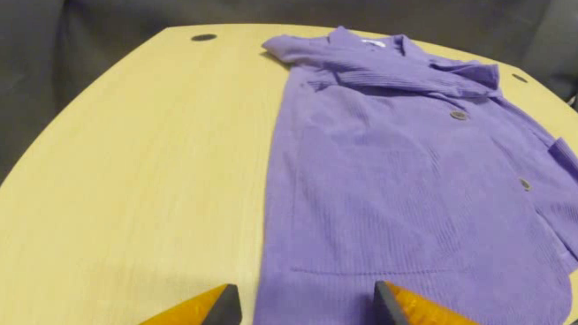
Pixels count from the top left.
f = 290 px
[INFO] measured distance the light wooden table at pixel x=133, y=184 to point x=335, y=245 (centimeters): 17.8
[INFO] lens-to-light wooden table at pixel x=133, y=184 distance (centimeters): 22.1
[INFO] sensor-to-point x=347, y=37 distance (centimeters): 53.3
[INFO] range to point x=95, y=242 (centimeters): 17.1
[INFO] point x=371, y=183 camera depth (centimeters): 22.7
[INFO] greater camera distance (point x=499, y=102, point x=461, y=120): point x=499, y=102
